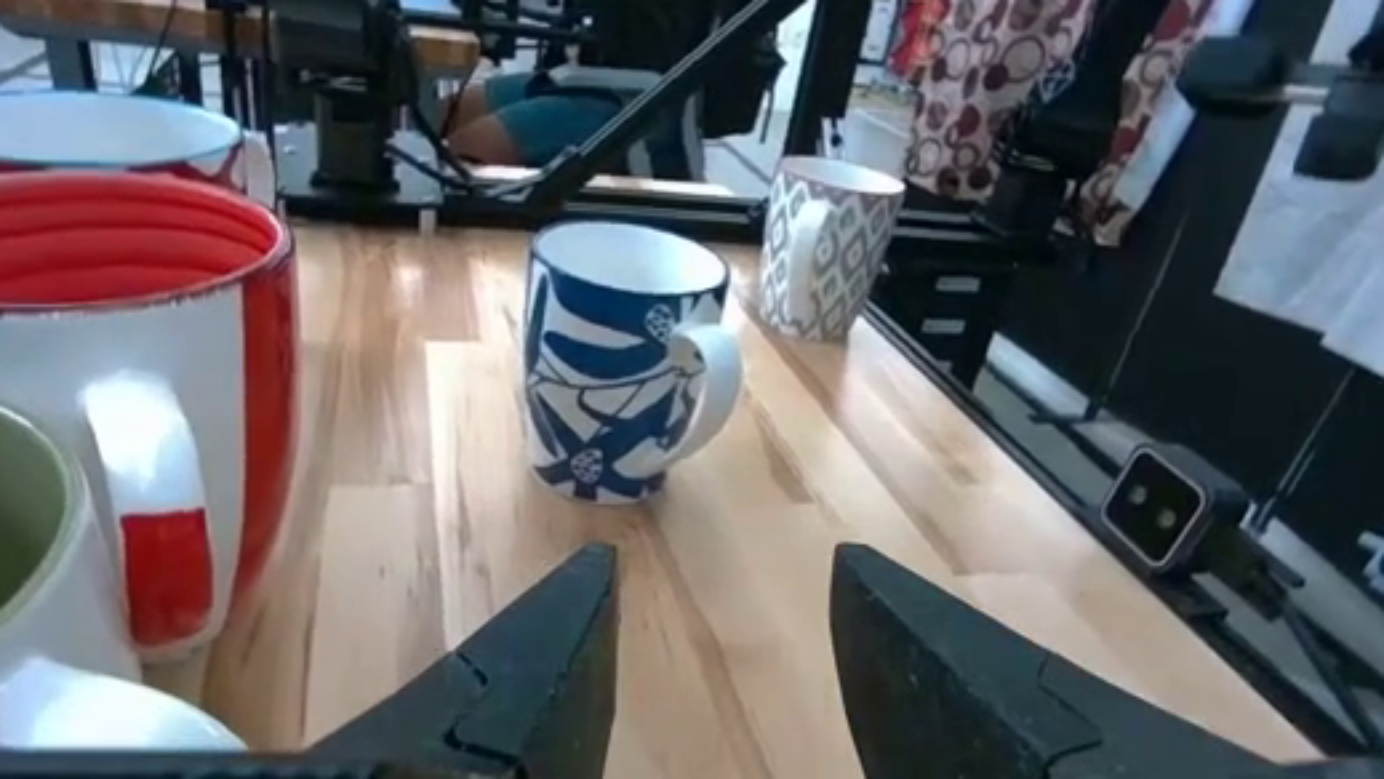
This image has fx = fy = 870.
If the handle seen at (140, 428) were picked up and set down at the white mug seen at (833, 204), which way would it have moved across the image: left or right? right
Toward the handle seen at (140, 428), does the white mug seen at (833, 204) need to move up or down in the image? down
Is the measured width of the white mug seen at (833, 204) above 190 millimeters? No
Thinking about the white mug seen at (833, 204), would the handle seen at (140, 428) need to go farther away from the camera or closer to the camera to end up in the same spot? farther
